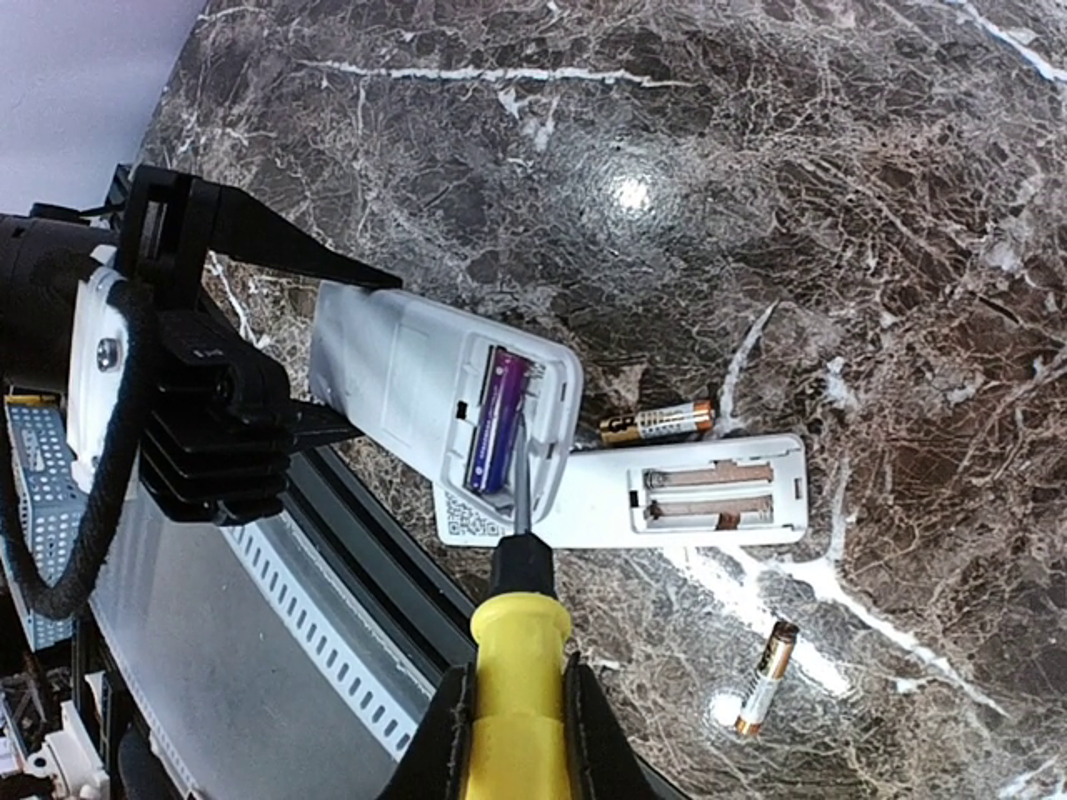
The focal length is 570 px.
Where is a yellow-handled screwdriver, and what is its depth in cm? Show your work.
Pixel: (520, 625)
Endpoints: (477, 609), (564, 609)
Apparent span = 564 - 477 = 87 px
True span ≈ 1.6 cm
Distance = focal length * true span / apparent span = 570 * 1.6 / 87 = 10.5 cm
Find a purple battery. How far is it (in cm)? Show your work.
Pixel: (502, 395)
Endpoints: (483, 492), (511, 353)
Apparent span = sqrt((511 - 483)^2 + (492 - 353)^2) = 142 px
True span ≈ 4.3 cm
Distance = focal length * true span / apparent span = 570 * 4.3 / 142 = 17.3 cm
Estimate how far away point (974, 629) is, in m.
0.15
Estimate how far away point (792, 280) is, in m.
0.18
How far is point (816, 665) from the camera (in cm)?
17.8
